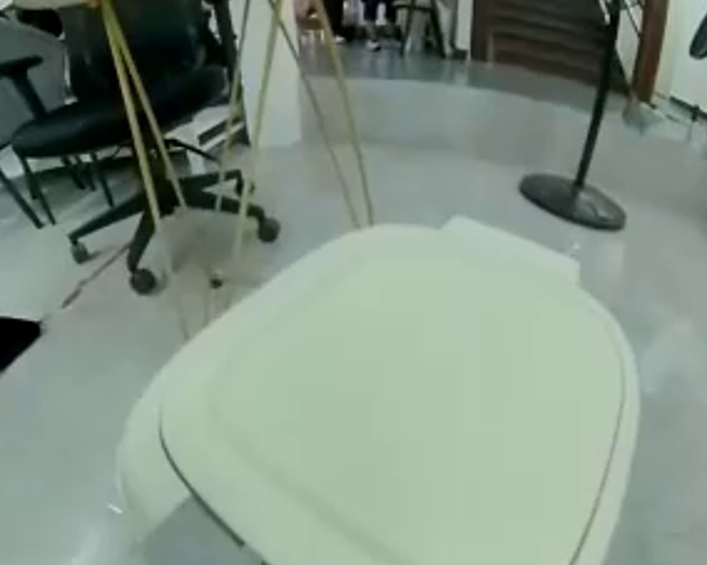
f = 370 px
The depth of the lid @ x=409, y=421 is 15.6 cm.
Measured from the camera, the spot at x=329, y=222 is 119.1 cm away.
Measured in 3D, the distance from the lid @ x=409, y=421 to the spot at x=23, y=317 is 113.0 cm.
Of the spot at x=23, y=317 and the spot at x=252, y=369, the one in front from the camera's view is the spot at x=252, y=369.
The distance between the lens and the spot at x=392, y=352 is 18.4 cm.
From the camera's viewpoint, the closer of the spot at x=222, y=377 and the spot at x=168, y=469 is the spot at x=168, y=469.
From the lens, the spot at x=573, y=352 is about 20.3 cm away.
